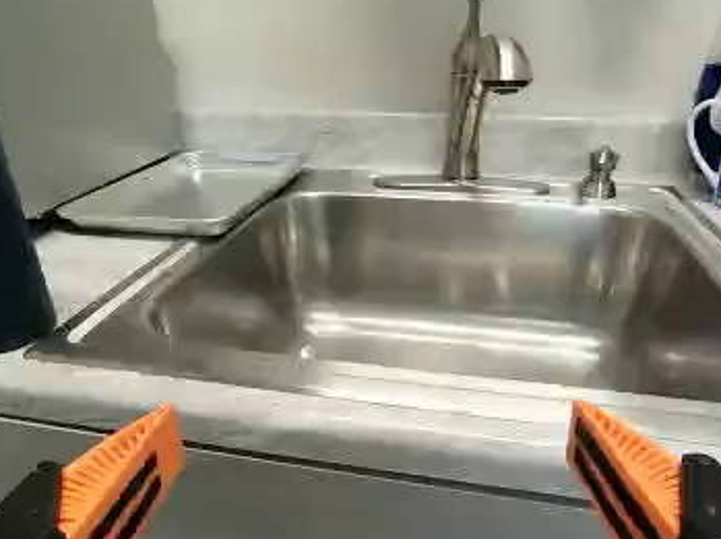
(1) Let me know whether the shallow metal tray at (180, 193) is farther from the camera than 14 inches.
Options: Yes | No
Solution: Yes
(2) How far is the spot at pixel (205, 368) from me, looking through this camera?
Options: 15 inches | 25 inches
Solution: 15 inches
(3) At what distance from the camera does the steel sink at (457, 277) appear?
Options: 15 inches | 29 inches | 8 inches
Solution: 29 inches
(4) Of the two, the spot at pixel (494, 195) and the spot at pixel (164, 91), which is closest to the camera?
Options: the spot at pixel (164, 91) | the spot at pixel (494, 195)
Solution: the spot at pixel (494, 195)
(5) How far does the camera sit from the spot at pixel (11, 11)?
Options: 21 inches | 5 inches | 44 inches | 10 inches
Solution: 21 inches
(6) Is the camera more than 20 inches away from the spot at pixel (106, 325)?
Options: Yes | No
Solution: No
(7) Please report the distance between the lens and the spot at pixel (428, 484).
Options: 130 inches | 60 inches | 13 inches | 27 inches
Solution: 13 inches
